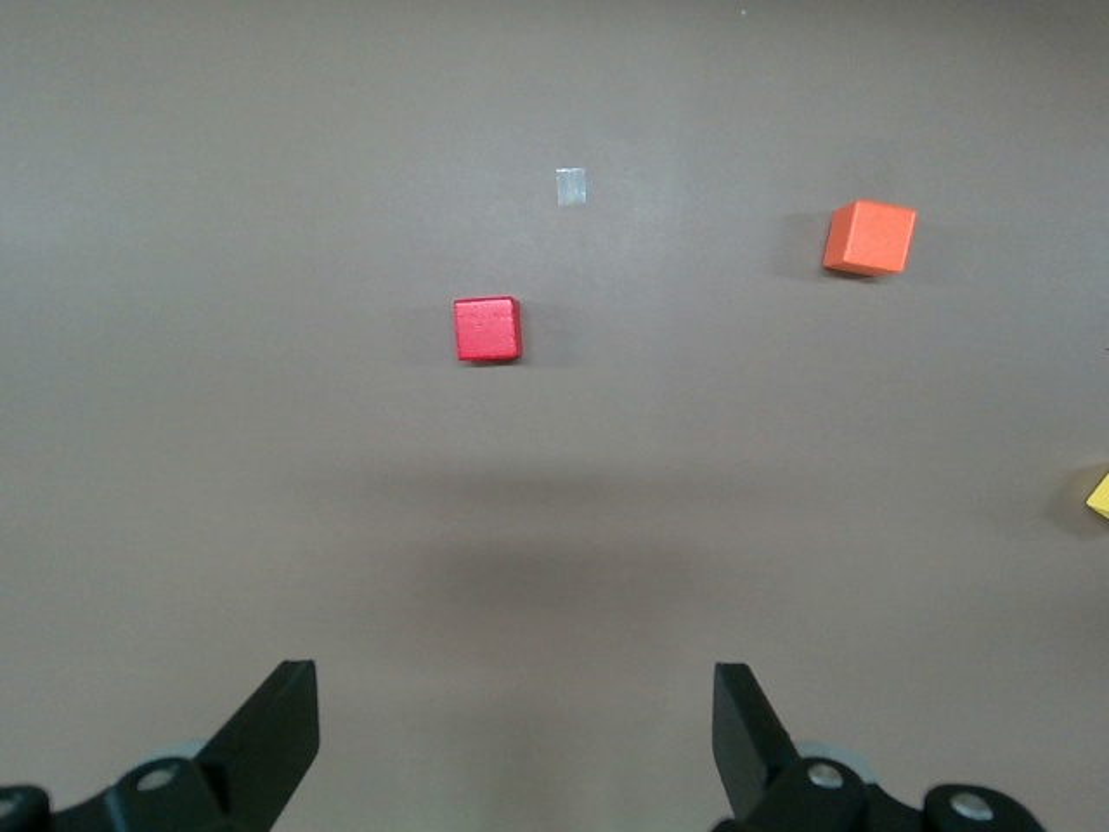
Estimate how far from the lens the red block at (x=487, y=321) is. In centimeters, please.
Its depth is about 53.7 centimeters.

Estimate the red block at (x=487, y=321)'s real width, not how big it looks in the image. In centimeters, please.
That'd be about 5.1 centimeters.

